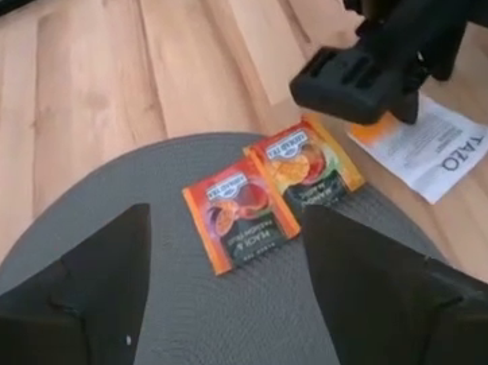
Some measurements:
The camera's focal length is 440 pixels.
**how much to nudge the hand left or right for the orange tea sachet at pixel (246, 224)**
My estimate is 29 millimeters to the right.

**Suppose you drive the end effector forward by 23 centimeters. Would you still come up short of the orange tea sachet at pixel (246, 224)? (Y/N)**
N

